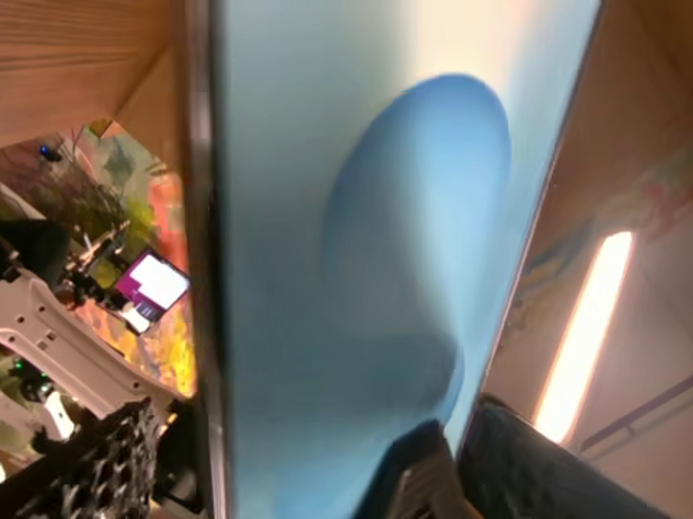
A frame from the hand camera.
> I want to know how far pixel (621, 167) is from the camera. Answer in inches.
34.4 inches
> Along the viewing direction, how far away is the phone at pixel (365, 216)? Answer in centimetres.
6.6 centimetres
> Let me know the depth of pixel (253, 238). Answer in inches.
2.2 inches
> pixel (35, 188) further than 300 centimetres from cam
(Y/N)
N
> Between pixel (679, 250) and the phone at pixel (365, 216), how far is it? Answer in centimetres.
281.3 centimetres
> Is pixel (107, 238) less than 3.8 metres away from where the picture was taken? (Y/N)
Y
